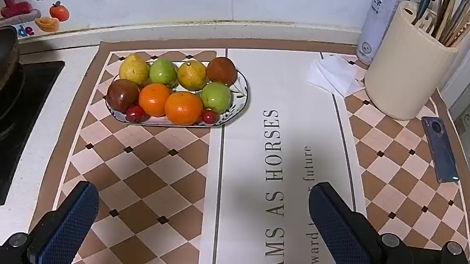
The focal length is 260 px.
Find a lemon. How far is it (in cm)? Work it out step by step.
Location: (133, 68)
Edge pixels: (121, 63), (149, 74)
Apparent size = √((149 - 121)² + (74 - 63)²) = 30 px
Physical size ≈ 5.8 cm
Depth = focal length × physical size / apparent size = 260 × 5.8 / 30 = 50.3 cm
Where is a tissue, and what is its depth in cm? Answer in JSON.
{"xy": [333, 76], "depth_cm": 50.0}
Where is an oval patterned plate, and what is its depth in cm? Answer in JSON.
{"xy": [241, 97], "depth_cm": 48.2}
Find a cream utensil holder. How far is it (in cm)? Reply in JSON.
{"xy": [412, 67], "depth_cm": 35.2}
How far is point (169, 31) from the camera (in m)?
0.616
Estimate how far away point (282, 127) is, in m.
0.462
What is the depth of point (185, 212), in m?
0.385
